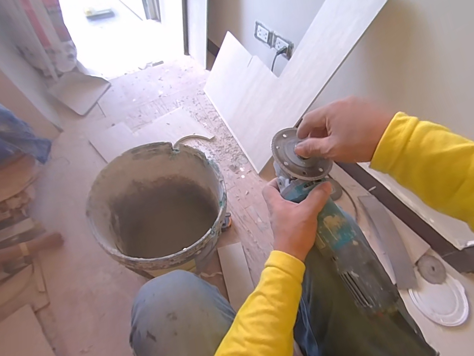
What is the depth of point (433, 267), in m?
0.801
